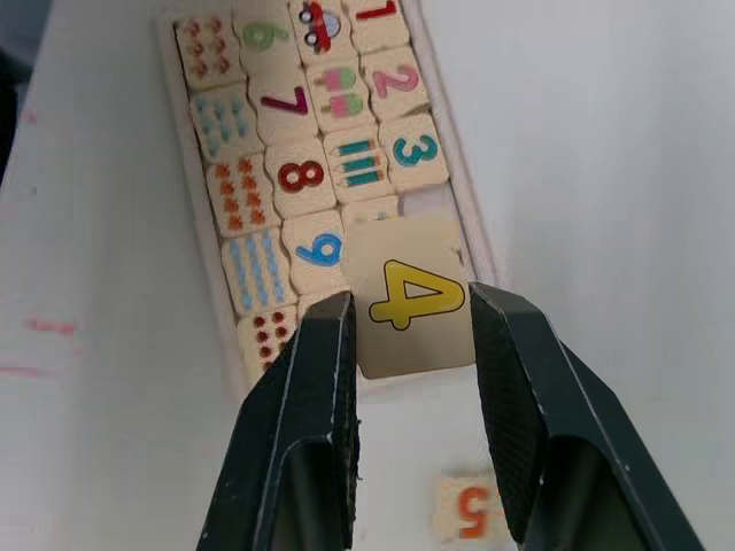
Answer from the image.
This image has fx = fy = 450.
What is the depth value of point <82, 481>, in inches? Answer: ~7.2 in.
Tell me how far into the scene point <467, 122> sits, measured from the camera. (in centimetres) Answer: ~21.8 cm.
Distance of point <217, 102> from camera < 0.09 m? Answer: No.
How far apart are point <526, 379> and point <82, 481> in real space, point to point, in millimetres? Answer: ~198 mm.
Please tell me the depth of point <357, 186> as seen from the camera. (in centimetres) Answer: ~20.7 cm.
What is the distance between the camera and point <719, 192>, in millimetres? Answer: ~223 mm.
